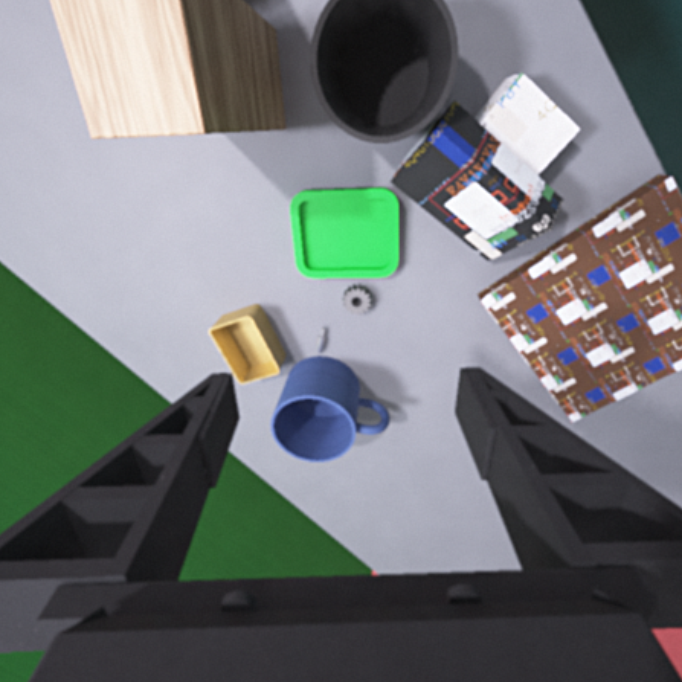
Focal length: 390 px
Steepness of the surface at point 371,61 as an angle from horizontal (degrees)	0
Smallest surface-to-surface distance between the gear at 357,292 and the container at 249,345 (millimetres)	90
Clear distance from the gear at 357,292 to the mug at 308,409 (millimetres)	68
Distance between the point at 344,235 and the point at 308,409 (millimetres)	225
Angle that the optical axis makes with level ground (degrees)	60
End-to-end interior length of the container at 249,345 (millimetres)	71
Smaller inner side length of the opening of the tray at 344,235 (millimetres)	68
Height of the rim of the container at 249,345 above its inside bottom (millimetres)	32
